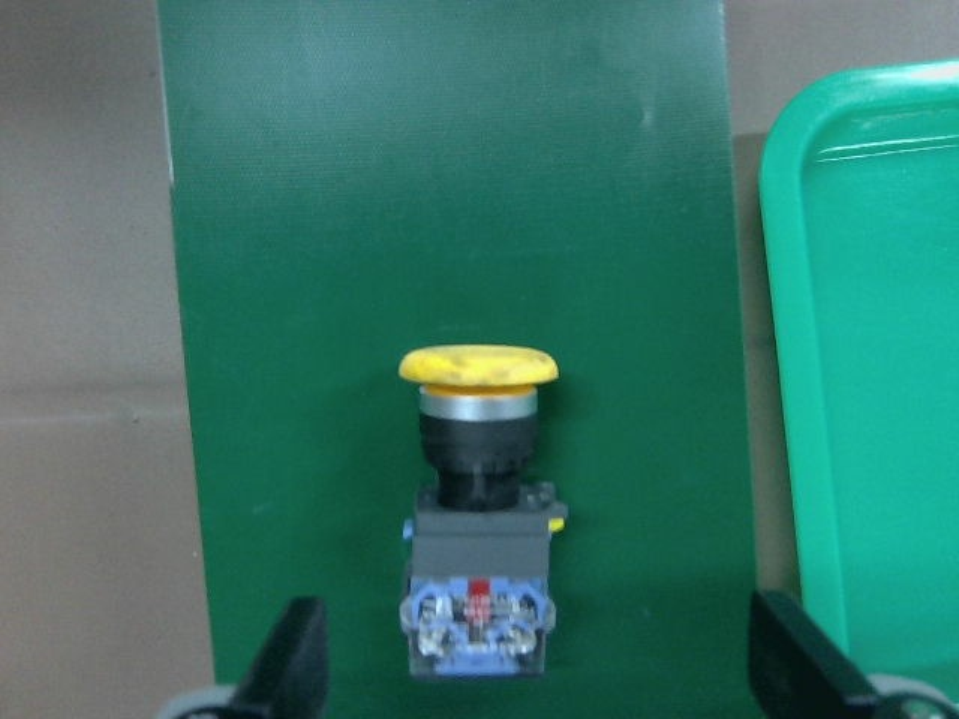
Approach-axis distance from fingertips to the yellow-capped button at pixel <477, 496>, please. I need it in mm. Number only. 8
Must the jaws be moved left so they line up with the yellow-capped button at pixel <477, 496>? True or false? True
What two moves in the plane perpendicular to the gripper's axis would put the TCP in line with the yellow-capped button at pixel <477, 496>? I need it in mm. 13 to the left, then 26 up
